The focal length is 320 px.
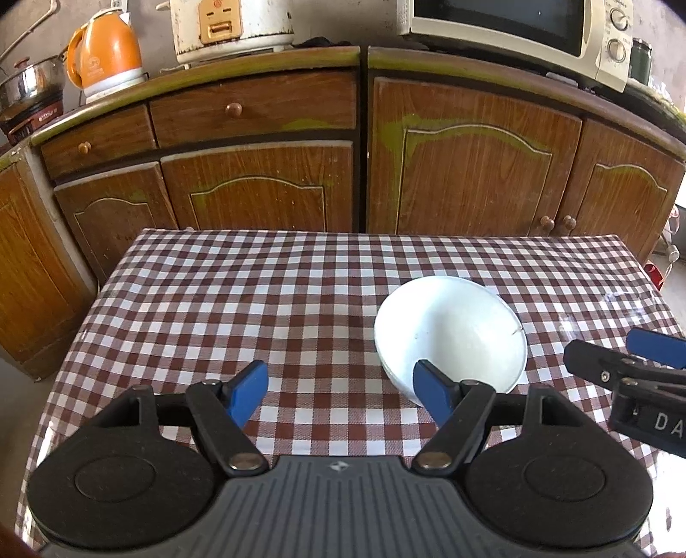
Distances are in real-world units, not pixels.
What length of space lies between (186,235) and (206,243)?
0.162 feet

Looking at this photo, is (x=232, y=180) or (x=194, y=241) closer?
(x=194, y=241)

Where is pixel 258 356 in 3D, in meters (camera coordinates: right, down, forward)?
(-0.084, 0.064, 0.309)

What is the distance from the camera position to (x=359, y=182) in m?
0.54

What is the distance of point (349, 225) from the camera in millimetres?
598

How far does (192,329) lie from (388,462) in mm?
323

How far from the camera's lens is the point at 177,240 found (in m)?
0.45

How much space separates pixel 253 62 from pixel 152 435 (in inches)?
20.31

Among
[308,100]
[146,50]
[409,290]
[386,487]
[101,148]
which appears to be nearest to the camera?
[386,487]

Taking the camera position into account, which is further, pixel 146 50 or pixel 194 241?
pixel 146 50

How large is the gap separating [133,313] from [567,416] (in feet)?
1.41

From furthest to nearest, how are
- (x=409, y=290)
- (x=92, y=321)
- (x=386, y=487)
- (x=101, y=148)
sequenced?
(x=101, y=148) > (x=92, y=321) > (x=409, y=290) > (x=386, y=487)

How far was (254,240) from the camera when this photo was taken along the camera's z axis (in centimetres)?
46.4

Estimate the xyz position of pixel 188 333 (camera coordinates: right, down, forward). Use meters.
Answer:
(-0.171, 0.046, 0.326)

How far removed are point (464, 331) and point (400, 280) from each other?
0.374ft

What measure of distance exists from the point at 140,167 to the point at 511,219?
729mm

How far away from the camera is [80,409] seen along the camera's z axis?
0.795 feet

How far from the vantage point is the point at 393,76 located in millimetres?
391

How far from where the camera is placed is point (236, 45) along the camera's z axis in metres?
0.45

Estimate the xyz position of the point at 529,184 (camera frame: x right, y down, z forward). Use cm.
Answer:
(33.7, -19.4, 47.9)

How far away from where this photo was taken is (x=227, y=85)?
16.30 inches

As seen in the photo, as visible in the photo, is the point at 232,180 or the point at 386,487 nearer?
the point at 386,487
